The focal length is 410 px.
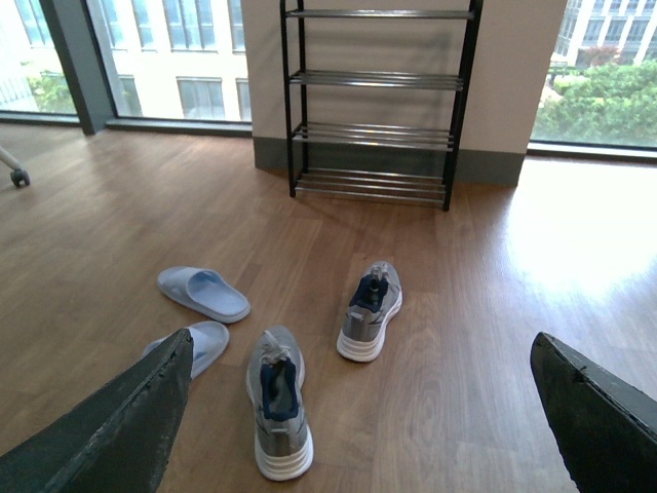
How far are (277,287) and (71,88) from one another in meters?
1.500

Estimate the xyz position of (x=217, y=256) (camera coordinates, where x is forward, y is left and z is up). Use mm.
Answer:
(1021, 279, -12)

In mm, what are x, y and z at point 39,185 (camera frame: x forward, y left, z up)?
(1358, 970, 221)

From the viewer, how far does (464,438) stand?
62.6 cm

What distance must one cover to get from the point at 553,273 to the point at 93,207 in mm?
1290

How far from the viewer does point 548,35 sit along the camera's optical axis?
111.4 centimetres

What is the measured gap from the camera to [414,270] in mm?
979

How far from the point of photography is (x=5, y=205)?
48.26 inches

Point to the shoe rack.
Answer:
(376, 102)

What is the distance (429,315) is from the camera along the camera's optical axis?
846 mm

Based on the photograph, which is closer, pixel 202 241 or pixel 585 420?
pixel 585 420

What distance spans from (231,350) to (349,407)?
0.245m

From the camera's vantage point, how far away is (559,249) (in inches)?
42.32

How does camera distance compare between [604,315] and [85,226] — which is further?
[85,226]

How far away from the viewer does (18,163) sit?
1359mm

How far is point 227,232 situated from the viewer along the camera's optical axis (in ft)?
3.669

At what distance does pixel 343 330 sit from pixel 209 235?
21.06 inches

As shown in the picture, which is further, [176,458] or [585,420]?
[176,458]
